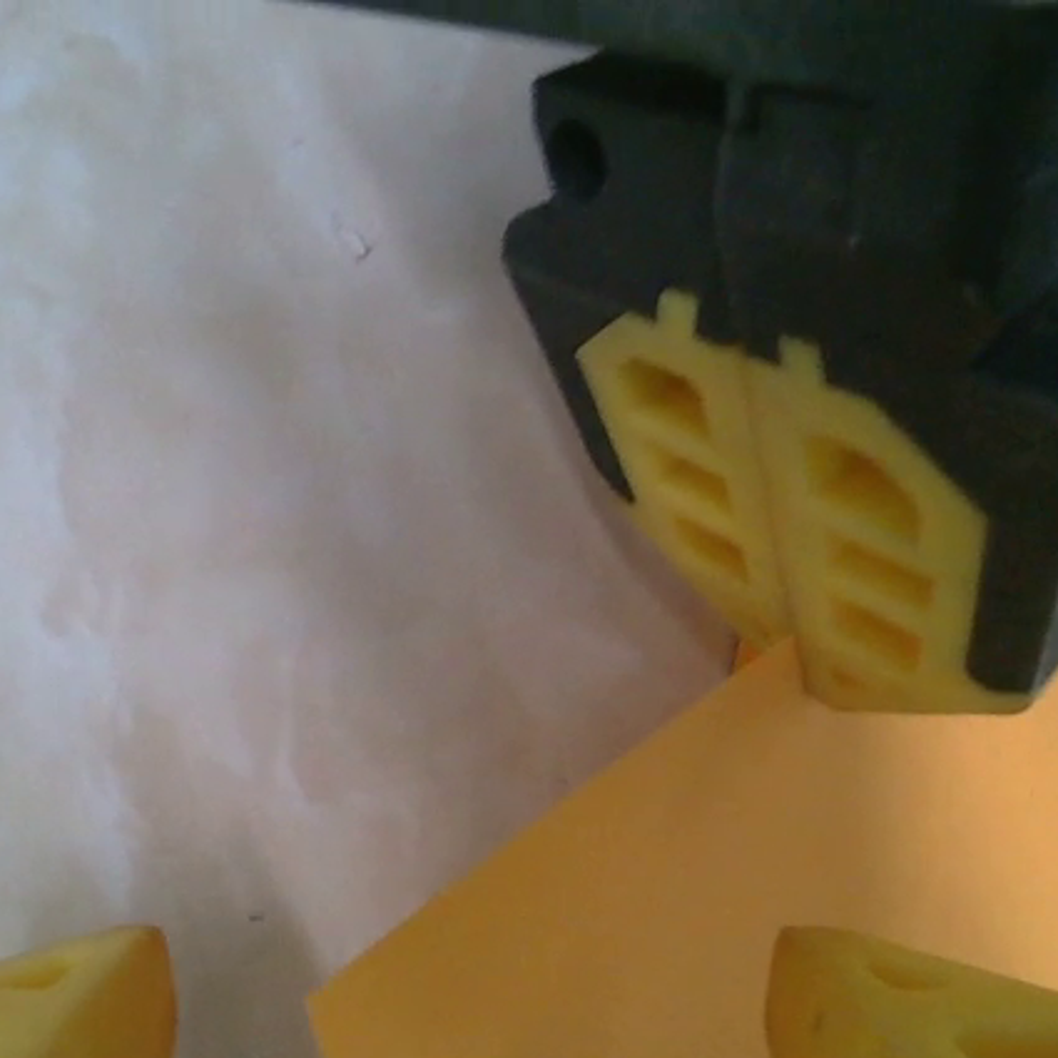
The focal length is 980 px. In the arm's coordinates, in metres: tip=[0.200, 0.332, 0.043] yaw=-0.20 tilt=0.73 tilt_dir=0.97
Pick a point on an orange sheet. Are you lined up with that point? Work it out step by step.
Orange sheet: at (548, 1034)
Where the gripper would land if it went straight down: (391, 940)
Error right in the image ≈ 0.020 m
Error up in the image ≈ -0.012 m
Image right, in the arm's axes = (cos(yaw), sin(yaw)) = (cos(-0.20), sin(-0.20)) = (0.980, -0.199)
Image up, in the arm's axes = (-sin(yaw), cos(yaw)) = (0.199, 0.980)
Move = error right × image right + error up × image up = 0.020 × (0.980, -0.199) + (-0.012) × (0.199, 0.980) = (0.017, -0.016) m
New position = tip + move = (0.200, 0.332) + (0.017, -0.016) = (0.217, 0.316) m
Length of the move = √(0.017² + (-0.016)²) = 0.023 m
Lined up (within 0.02 m)? 0.023 ≥ 0.02, so no
